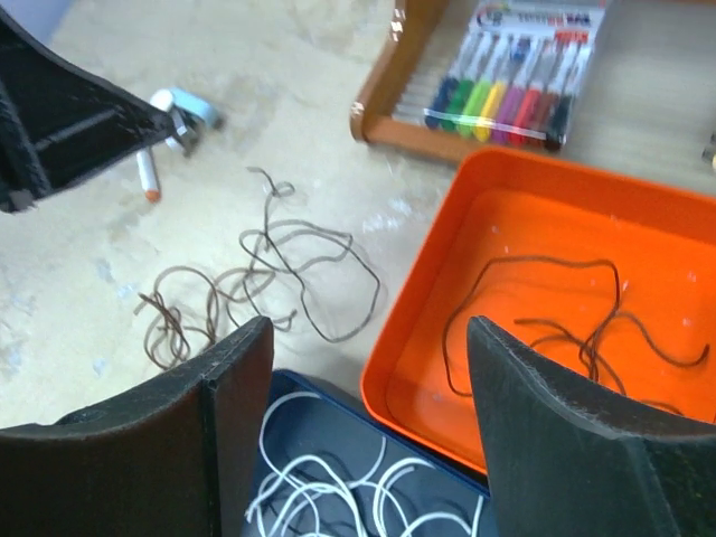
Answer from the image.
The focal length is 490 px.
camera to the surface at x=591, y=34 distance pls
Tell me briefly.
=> Roughly 33.4 cm from the viewpoint.
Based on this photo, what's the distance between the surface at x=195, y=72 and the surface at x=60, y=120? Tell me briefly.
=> Roughly 32.5 cm in a straight line.
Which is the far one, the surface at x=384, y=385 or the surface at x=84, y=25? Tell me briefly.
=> It would be the surface at x=84, y=25.
